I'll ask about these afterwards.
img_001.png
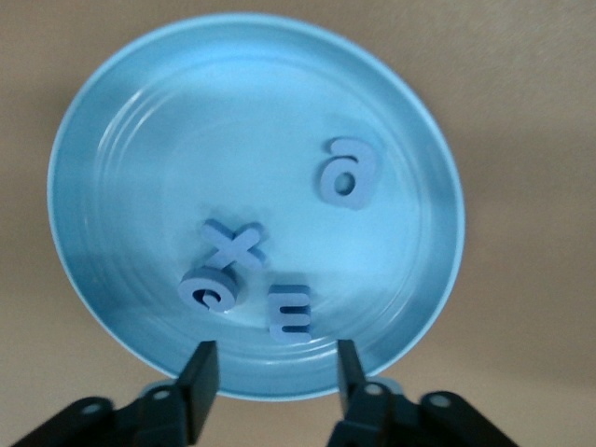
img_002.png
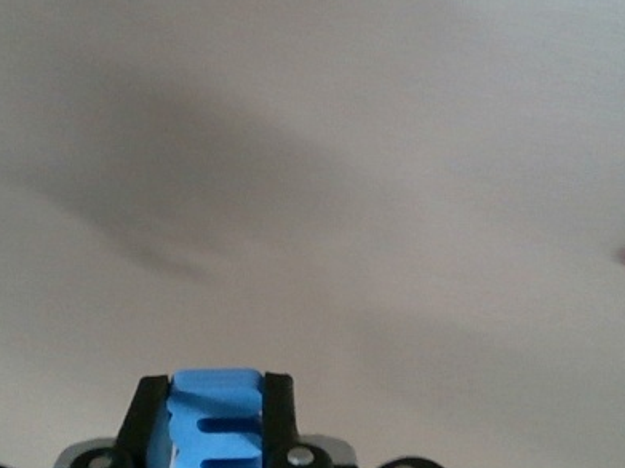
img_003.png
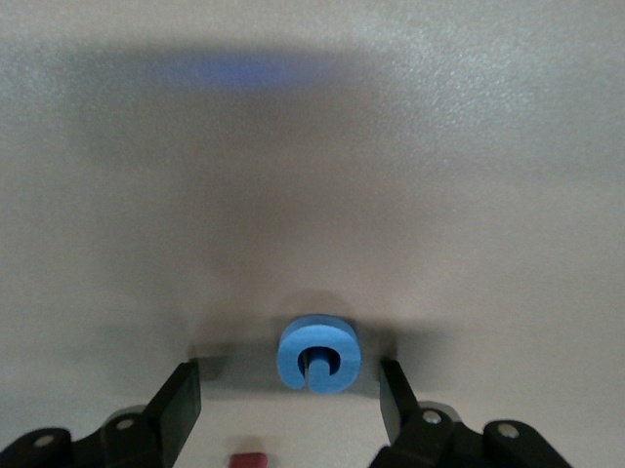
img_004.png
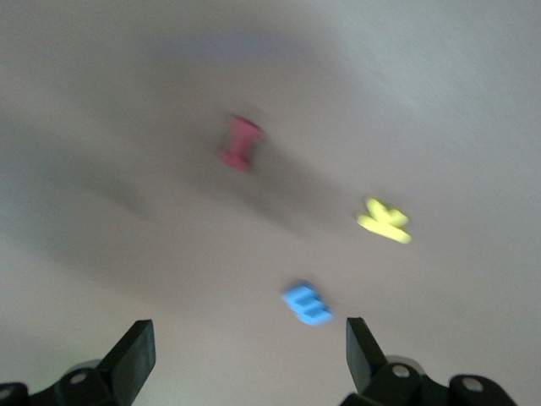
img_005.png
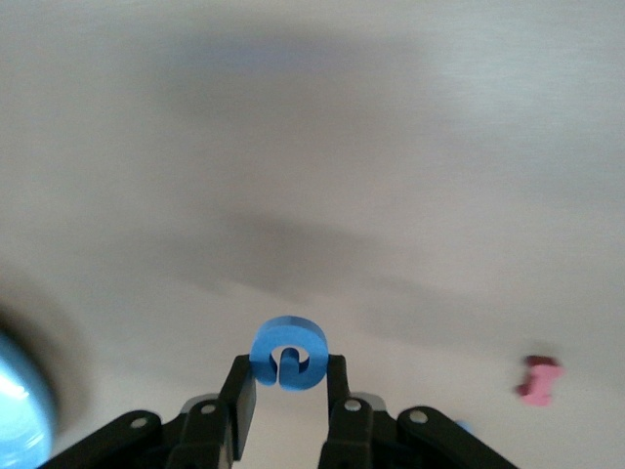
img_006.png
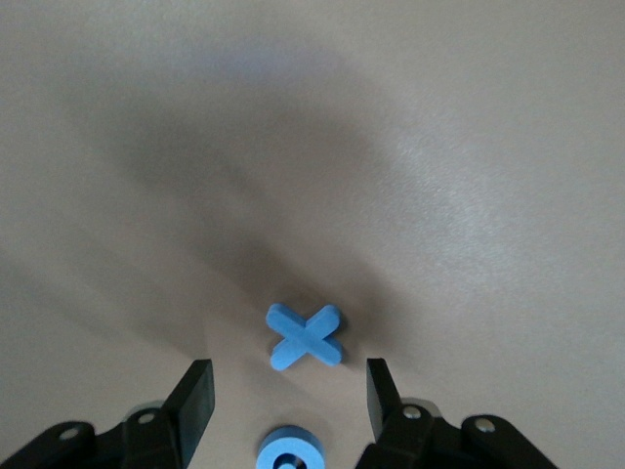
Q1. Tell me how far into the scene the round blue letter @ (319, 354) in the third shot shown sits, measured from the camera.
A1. approx. 0.138 m

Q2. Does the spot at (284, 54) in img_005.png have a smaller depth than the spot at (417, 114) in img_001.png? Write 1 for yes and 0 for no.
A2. 0

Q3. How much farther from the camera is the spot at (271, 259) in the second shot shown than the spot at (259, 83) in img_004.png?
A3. 0.050 m

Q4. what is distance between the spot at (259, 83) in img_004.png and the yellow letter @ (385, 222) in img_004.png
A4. approx. 0.126 m

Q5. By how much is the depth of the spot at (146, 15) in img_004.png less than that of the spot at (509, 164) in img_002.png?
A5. 0.036 m

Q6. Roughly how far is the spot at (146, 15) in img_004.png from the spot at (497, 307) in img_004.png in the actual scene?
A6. approx. 0.324 m

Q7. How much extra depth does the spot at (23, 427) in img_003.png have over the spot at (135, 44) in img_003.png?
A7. approx. 0.051 m

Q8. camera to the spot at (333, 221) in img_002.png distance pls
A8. approx. 0.237 m

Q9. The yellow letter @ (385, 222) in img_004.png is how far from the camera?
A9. approx. 0.227 m

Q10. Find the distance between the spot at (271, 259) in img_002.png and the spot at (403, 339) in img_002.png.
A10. approx. 0.064 m

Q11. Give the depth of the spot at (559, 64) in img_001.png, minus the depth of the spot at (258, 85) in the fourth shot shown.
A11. -0.042 m

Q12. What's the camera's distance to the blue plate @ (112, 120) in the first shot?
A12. approx. 0.167 m

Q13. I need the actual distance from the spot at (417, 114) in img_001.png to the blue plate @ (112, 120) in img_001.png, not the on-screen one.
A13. approx. 0.136 m

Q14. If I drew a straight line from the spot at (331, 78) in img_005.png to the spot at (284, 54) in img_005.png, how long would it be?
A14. approx. 0.024 m

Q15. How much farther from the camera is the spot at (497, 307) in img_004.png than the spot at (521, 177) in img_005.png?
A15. 0.081 m

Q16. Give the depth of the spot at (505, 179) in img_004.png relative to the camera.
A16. approx. 0.213 m

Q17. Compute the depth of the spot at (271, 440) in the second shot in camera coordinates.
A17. approx. 0.130 m

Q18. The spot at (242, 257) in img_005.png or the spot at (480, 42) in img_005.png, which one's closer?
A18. the spot at (480, 42) in img_005.png

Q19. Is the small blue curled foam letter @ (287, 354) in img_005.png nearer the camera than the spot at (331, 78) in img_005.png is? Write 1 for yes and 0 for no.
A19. 1

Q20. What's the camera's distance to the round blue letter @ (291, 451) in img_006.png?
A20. approx. 0.173 m

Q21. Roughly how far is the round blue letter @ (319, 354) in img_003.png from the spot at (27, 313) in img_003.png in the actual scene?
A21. approx. 0.110 m

